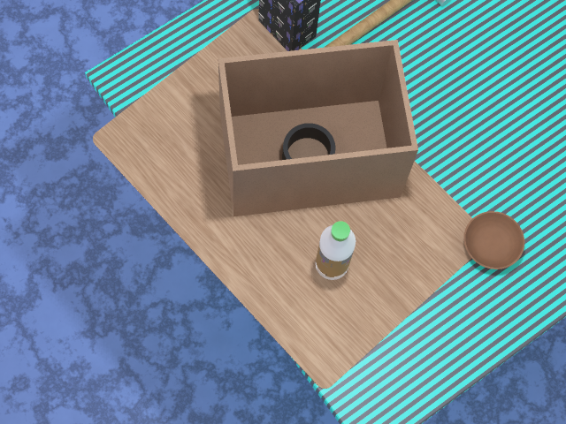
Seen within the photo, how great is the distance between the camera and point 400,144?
6.477 ft

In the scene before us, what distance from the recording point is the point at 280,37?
7.052 ft

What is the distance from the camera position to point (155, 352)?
9.026 ft

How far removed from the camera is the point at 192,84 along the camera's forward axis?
84.21 inches

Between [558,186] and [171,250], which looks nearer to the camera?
[558,186]

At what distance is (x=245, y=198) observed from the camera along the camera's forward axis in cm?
197.5

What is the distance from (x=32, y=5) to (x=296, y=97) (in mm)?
1230

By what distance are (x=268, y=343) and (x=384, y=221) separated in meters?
0.794

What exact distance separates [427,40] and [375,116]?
19.1cm

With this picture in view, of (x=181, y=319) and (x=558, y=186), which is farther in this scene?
(x=181, y=319)

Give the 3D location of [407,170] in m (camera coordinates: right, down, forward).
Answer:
(0.208, -0.069, 1.956)

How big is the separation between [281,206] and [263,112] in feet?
0.630

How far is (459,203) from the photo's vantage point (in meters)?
2.082

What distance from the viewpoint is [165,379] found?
107.51 inches

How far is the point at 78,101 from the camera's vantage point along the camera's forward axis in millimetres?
2960

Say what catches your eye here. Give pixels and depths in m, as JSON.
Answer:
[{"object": "bowl", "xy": [493, 239], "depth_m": 2.055}]

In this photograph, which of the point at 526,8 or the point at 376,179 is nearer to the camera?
the point at 376,179

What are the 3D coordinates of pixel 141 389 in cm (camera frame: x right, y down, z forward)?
(-32.9, 41.6, 272.1)
